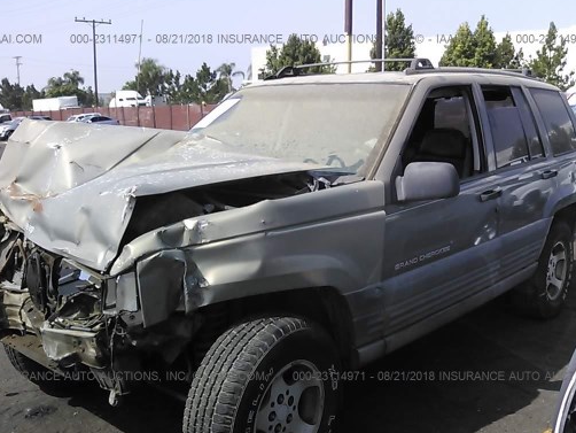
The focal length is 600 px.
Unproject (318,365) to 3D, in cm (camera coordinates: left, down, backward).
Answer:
(-14, 70, -281)

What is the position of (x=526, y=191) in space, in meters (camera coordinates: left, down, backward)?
(-1.72, -0.18, -4.38)

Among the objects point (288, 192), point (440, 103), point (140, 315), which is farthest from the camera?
point (440, 103)

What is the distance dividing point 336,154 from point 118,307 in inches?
63.4

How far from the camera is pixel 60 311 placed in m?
2.75

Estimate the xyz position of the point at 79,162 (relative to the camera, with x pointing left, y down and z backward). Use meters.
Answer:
(1.14, -0.29, -3.32)

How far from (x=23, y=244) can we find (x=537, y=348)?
3.60 meters

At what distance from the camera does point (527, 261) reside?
14.9 feet

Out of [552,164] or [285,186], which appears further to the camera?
[552,164]

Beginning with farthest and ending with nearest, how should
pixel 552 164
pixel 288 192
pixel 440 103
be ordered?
pixel 552 164 > pixel 440 103 > pixel 288 192

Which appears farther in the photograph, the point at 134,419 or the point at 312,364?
the point at 134,419

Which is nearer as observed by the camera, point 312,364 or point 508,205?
point 312,364

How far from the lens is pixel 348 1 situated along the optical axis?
1550 centimetres

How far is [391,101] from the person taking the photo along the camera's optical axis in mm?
3550

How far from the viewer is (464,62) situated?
28.9 metres

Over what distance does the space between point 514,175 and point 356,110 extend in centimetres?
139

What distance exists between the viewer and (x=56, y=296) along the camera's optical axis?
291 centimetres

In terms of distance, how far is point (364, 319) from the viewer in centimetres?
311

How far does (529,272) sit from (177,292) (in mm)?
3207

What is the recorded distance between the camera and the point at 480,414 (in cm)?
354

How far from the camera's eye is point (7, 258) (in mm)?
3352

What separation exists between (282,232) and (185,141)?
1463mm

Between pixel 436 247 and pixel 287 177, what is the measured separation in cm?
105
